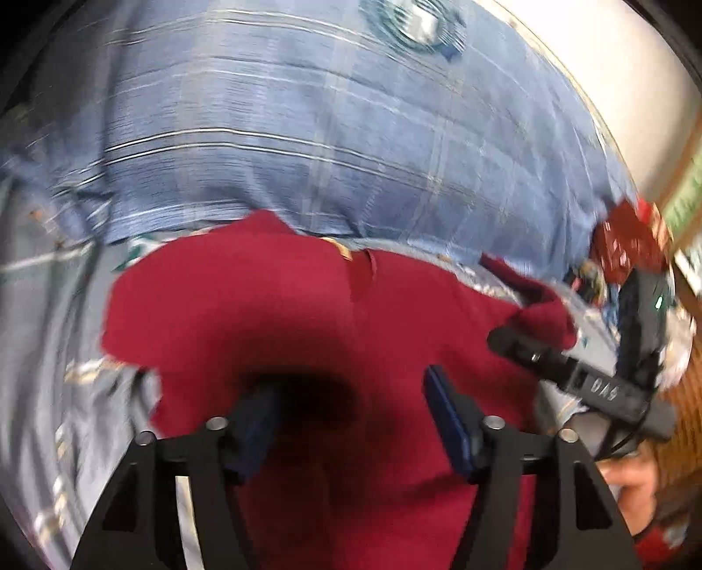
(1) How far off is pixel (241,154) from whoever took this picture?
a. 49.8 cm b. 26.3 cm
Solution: b
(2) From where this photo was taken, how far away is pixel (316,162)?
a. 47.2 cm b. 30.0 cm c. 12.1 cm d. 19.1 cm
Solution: b
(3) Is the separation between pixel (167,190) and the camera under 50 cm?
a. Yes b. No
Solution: a
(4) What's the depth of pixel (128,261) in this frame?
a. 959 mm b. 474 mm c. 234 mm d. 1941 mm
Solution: c
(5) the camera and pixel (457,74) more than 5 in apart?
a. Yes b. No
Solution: a
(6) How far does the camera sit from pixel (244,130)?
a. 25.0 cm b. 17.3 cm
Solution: a
